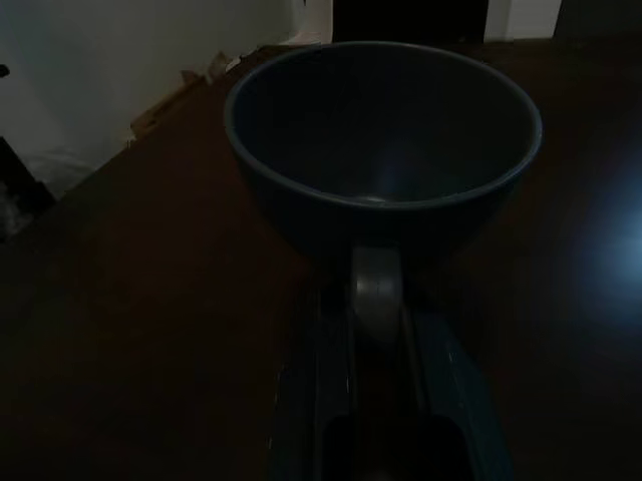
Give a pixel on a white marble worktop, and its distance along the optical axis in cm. This photo doesn't show any white marble worktop.
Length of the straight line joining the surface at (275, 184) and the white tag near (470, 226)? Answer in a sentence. I can't spot any white tag.
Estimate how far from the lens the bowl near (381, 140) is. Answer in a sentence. Relative to the camera, the bowl near (381, 140) sits at a depth of 17.0 cm.
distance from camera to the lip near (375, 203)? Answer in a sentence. The estimated depth of the lip near (375, 203) from the camera is 8.6 cm.
